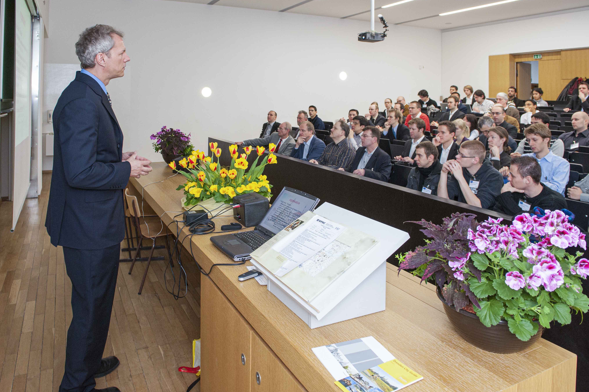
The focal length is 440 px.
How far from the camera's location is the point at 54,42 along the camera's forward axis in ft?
27.8

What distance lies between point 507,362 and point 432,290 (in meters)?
0.50

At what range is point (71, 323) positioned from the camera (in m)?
1.96

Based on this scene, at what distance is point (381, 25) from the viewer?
1223 cm

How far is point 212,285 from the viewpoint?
5.92 feet

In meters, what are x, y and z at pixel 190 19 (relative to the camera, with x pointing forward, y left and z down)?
(9.62, 2.27, -3.86)

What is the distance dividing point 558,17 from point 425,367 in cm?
1276

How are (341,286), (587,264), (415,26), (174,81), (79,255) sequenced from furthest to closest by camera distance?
(415,26) → (174,81) → (79,255) → (341,286) → (587,264)

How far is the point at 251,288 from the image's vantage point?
1543 millimetres

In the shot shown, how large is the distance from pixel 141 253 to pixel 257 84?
7.17 m

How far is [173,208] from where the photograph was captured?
2.74m

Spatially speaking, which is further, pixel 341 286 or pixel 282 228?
pixel 282 228

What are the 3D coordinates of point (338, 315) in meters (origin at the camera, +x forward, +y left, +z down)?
(1.30, -0.13, 0.35)

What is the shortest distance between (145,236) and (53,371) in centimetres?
125

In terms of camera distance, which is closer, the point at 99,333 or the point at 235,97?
the point at 99,333

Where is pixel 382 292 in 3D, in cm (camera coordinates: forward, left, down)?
(140, -28, 31)

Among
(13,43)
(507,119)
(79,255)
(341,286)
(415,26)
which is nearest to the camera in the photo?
(341,286)

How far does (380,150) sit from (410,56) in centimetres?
946

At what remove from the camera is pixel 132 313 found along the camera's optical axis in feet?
9.97

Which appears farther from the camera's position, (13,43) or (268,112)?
(268,112)

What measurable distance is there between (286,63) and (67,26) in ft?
15.8

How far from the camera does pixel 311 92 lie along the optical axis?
11390 mm

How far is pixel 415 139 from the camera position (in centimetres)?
564
